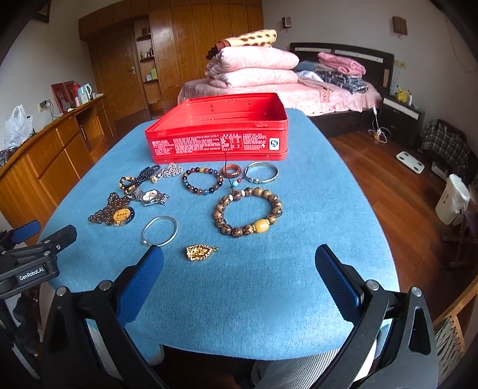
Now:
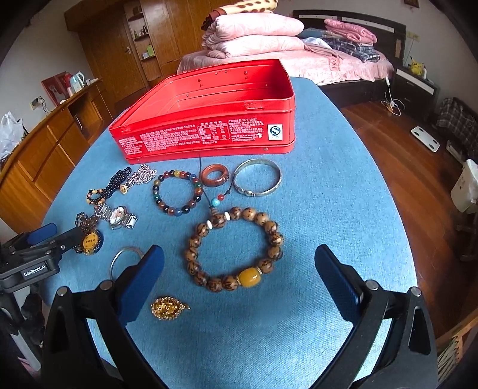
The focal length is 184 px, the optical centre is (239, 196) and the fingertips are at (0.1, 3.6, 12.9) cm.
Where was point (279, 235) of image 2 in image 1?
[279, 201]
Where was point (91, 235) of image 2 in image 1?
[123, 210]
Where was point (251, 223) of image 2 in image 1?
[259, 197]
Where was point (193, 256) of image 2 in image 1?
[220, 215]
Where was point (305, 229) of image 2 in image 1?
[296, 201]
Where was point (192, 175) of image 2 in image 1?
[214, 170]
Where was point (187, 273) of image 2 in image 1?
[215, 227]
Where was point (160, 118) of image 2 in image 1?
[190, 128]
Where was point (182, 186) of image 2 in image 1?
[206, 178]
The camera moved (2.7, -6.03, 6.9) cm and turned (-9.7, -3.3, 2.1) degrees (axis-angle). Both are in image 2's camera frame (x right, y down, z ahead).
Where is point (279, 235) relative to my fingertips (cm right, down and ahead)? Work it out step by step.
In image 1: (279, 201)
Lens distortion: small
Without the rotation = (279, 201) rotated by (9.7, 3.3, -2.1) degrees = (290, 168)
Parallax in y = 168 - 235 = -67 px
Pixels from centre = 168 - 196 = -28 px
Depth = (focal length · move down - pixels from centre · move ahead) / parallax = (184 · (-6.03) - (-28) · 6.9) / (-67) = (-1109.52 - (-193.2)) / (-67) = -916.32 / (-67) = 13.7 cm
Right of the camera = (x - centre x) · depth / focal length = (279 - 239) · 13.7 / 184 = 3.0 cm
Down from the camera = (y - centre y) · depth / focal length = (235 - 196) · 13.7 / 184 = 2.9 cm
From the fingertips = (right, down, depth) - fingertips = (3.0, 2.9, 13.7) - (0.1, 3.6, 12.9) = (2.9, -0.7, 0.8) cm
Between the fingers? maybe
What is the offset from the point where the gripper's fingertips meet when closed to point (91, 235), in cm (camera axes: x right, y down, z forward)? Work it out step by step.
In image 1: (123, 210)
Lens distortion: too large to triangulate
Depth ≈ 16.5 cm
Right of the camera ≈ -18.0 cm
Down from the camera ≈ 4.8 cm
From the fingertips = (right, down, depth) - fingertips = (-18.0, 4.8, 16.5) - (0.1, 3.6, 12.9) = (-18.1, 1.2, 3.6) cm
Between the fingers? no
